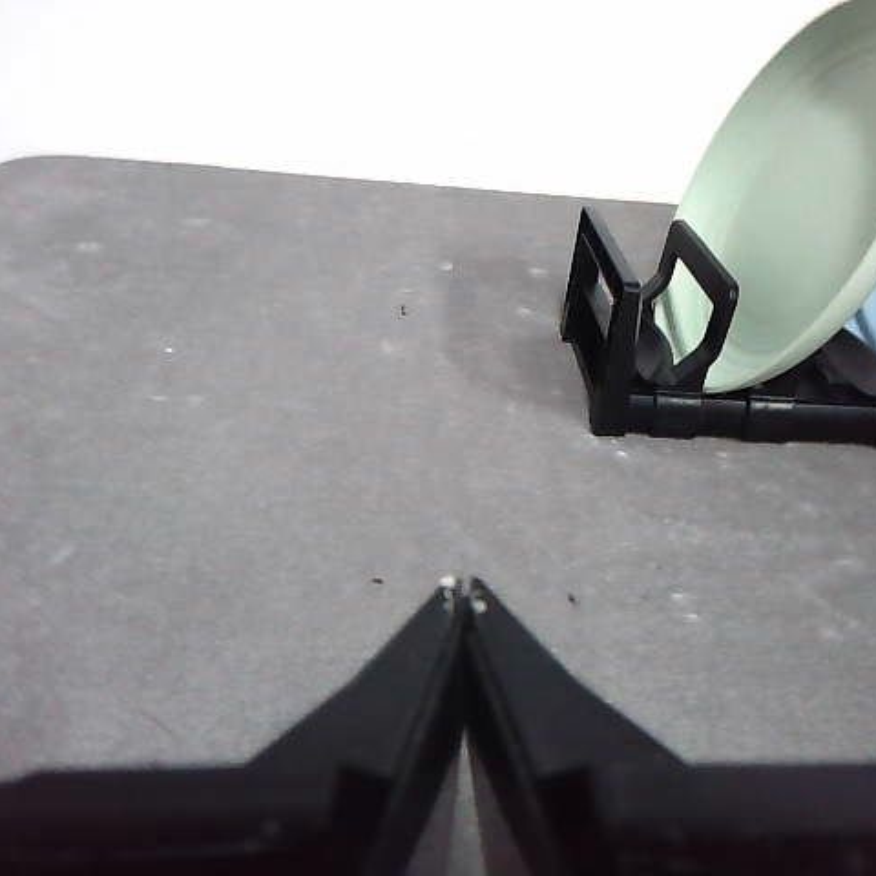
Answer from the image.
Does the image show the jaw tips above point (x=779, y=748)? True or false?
true
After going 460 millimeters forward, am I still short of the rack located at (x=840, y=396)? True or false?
false
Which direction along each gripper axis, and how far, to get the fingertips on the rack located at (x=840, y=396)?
right by 197 millimeters, down by 60 millimeters and forward by 301 millimeters
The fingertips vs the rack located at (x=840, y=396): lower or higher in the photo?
lower
